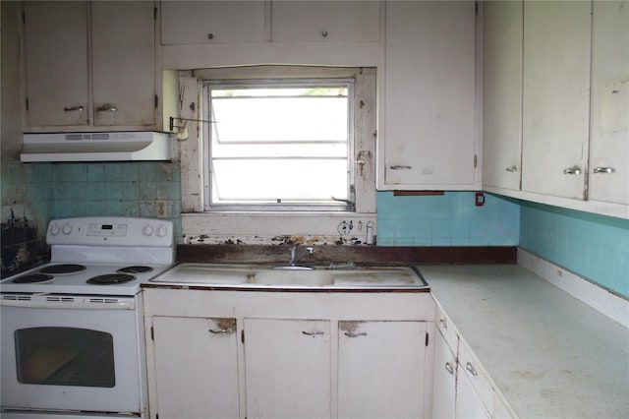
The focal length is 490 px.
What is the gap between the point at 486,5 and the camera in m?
2.63

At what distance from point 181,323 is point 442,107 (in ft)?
6.01

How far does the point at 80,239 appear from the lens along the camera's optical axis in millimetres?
3119

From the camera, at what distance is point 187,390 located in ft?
8.66

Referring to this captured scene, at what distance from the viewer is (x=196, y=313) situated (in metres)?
2.61

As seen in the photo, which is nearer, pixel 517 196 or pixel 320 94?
pixel 517 196

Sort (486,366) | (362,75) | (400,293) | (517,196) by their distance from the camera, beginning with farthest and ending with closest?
(362,75) → (400,293) → (517,196) → (486,366)

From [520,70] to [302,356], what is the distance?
67.6 inches

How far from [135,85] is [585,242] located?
248 cm

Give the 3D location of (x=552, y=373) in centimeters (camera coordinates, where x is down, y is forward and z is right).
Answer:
(50, 150, 72)

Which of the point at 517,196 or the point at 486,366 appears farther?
the point at 517,196

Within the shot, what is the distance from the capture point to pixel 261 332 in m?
2.58

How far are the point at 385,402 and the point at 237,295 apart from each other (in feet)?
3.11

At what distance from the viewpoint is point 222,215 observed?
3.16 metres

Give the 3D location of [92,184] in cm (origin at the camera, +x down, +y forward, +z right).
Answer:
(-16, 323, -145)

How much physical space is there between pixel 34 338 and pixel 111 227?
0.77 metres

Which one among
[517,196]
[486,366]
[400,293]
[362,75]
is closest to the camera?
[486,366]

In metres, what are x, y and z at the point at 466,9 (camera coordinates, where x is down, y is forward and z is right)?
(-1.09, 2.69, 0.83)

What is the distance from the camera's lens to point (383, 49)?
8.93 feet

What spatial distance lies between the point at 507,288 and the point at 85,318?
2167 mm

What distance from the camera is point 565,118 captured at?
167 cm

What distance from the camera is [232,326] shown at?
2.60 meters
